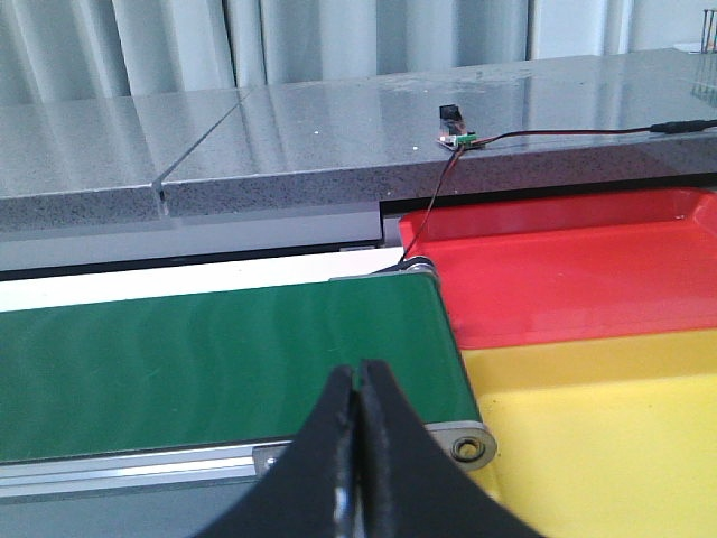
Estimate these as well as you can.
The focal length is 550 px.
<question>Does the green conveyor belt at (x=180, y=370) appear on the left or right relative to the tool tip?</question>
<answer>It's left for the green conveyor belt at (x=180, y=370).</answer>
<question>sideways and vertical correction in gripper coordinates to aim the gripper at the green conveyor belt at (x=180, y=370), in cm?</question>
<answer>It's 10.5 cm left and 10.4 cm down in the gripper's frame.</answer>
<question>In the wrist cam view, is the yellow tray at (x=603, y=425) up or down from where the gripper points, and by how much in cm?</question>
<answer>14.5 cm down relative to the gripper axis.</answer>
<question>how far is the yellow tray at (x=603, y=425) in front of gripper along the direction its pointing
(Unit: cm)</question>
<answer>Around 18.6 cm to go.</answer>
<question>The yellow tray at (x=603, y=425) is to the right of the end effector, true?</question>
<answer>Yes.</answer>
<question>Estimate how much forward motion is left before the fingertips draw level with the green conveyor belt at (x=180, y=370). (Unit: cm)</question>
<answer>Around 17.9 cm forward.</answer>
